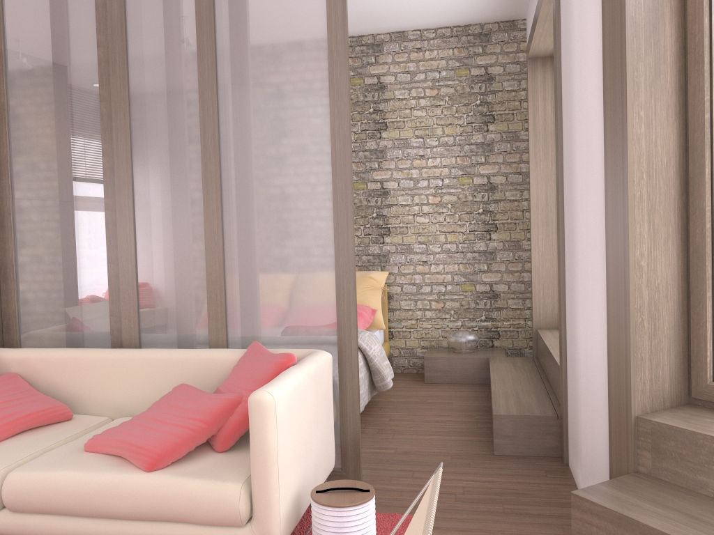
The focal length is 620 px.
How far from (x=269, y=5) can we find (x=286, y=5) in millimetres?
89

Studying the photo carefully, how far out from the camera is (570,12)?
9.74ft

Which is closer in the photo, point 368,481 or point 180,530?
point 180,530

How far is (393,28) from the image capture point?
5728 millimetres

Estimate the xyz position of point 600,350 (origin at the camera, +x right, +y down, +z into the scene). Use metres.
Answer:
(1.10, 0.38, 2.79)

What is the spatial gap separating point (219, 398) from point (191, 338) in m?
0.88

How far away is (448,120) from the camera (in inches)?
227

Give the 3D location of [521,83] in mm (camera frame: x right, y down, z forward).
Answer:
(1493, -1670, 5621)

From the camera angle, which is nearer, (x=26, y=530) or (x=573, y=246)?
(x=26, y=530)

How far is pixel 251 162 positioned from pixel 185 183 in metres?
0.41

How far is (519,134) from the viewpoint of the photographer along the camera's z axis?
5644mm

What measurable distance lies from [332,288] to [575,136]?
138cm

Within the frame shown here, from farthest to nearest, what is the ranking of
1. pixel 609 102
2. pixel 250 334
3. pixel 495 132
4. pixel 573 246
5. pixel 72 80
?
1. pixel 495 132
2. pixel 72 80
3. pixel 250 334
4. pixel 573 246
5. pixel 609 102

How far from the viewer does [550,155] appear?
17.0 feet

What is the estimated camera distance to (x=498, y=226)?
5.72 meters

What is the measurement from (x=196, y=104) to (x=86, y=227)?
0.96 meters

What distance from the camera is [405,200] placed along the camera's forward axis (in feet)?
19.3

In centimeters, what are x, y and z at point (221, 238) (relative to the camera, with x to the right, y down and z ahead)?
(-71, -15, 323)

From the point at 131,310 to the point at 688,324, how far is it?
281cm

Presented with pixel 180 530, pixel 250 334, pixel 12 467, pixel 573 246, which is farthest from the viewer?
pixel 250 334

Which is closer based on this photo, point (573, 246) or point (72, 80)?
point (573, 246)

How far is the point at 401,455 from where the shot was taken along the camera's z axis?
11.9 ft

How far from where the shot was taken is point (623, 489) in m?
2.47
